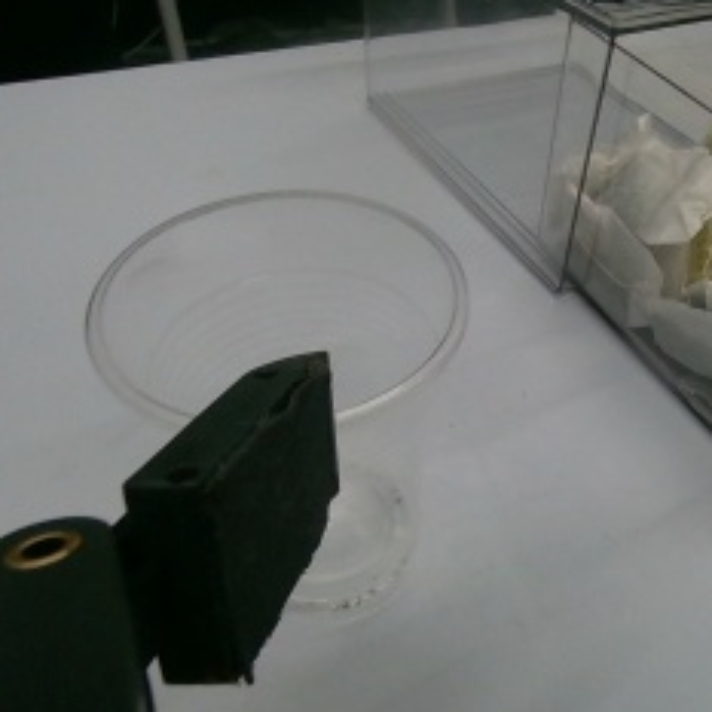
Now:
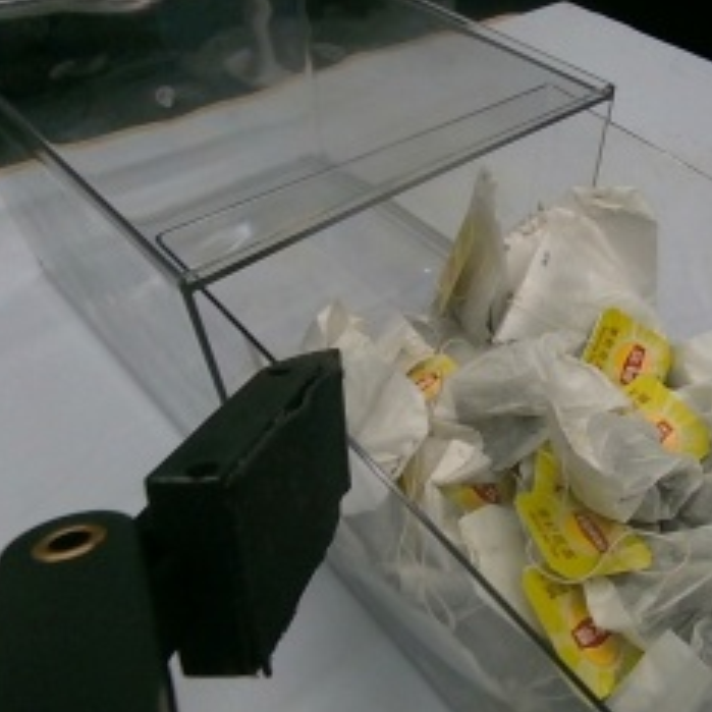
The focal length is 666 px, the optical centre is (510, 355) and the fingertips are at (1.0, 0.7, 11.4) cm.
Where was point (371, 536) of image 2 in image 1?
[673, 268]
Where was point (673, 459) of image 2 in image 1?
out of view
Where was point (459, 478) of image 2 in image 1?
out of view
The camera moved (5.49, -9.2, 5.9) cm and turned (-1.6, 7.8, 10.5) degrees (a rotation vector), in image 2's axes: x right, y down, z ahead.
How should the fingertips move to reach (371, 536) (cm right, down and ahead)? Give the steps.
In image 1: (673, 268)
Lens distortion: small
With the camera's turn undone = (673, 268) rotated by (1.6, -7.8, -10.5) degrees = (561, 232)
Disparity in y = 232 - 536 = -304 px
Pixels from centre = 232 - 355 = -123 px
Depth = (focal length * move down - pixels from centre * move ahead) / disparity = (666 * (-9.2) - (-123) * 5.9) / (-304) = (-6127.2 - (-725.7)) / (-304) = -5401.5 / (-304) = 17.8 cm
Right of the camera = (x - centre x) * depth / focal length = (371 - 510) * 17.8 / 666 = -3.7 cm
Down from the camera = (y - centre y) * depth / focal length = (536 - 355) * 17.8 / 666 = 4.8 cm
Offset = (right, down, depth) - fingertips = (-3.7, 4.8, 17.8) - (1.0, 0.7, 11.4) = (-4.7, 4.1, 6.4) cm
Is that point where the fingertips would close? no
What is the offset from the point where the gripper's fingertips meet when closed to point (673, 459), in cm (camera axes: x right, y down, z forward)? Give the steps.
In image 1: out of view, so can't triangulate
Depth ≈ 17.3 cm
Right of the camera = (x - centre x) * depth / focal length = (673 - 510) * 17.3 / 666 = 4.2 cm
Down from the camera = (y - centre y) * depth / focal length = (459 - 355) * 17.3 / 666 = 2.7 cm
Offset = (right, down, depth) - fingertips = (4.2, 2.7, 17.3) - (1.0, 0.7, 11.4) = (3.2, 2.0, 5.9) cm
Is that point where the fingertips would close? no
